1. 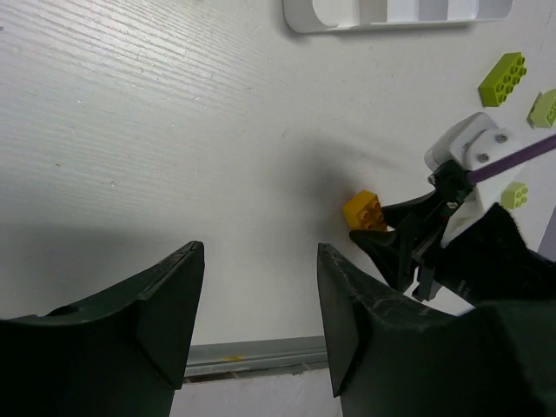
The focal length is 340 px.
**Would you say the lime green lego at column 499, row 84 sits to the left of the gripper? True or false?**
false

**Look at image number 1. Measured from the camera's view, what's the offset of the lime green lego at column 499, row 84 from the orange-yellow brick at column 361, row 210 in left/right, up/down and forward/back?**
18.8 centimeters right / 15.3 centimeters up / 7.7 centimeters forward

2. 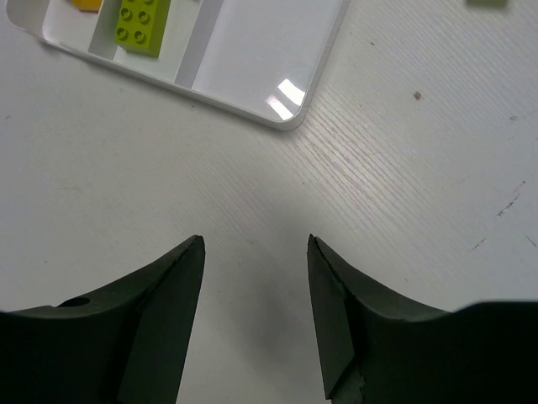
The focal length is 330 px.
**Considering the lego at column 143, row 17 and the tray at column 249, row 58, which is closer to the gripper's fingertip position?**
the tray

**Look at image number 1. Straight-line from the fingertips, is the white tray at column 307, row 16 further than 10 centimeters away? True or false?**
true

